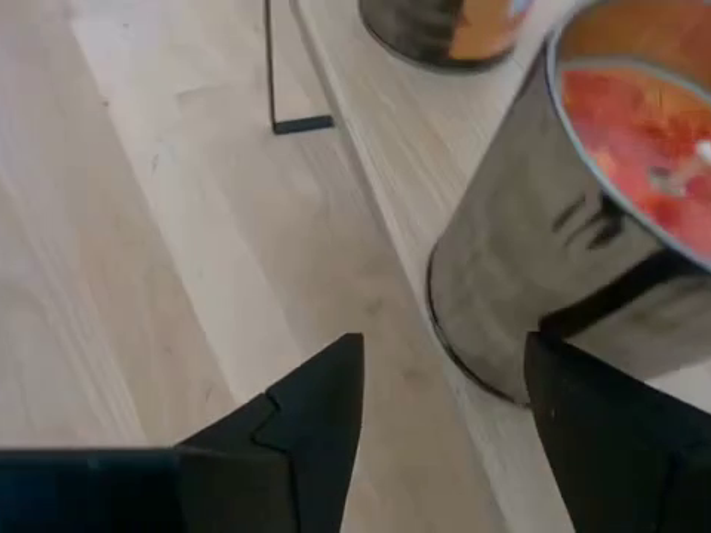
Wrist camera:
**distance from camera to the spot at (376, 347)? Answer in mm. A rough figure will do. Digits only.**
300

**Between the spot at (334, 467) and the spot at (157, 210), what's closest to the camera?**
spot at (334, 467)

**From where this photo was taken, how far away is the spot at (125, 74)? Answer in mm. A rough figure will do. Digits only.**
375

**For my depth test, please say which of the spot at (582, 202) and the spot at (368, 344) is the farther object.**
spot at (368, 344)

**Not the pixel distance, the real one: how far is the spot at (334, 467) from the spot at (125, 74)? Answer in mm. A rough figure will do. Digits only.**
384

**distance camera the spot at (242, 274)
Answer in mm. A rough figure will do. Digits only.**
313

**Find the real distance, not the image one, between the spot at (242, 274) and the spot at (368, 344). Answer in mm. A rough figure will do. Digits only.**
92

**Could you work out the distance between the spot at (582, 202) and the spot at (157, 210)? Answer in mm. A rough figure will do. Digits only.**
298

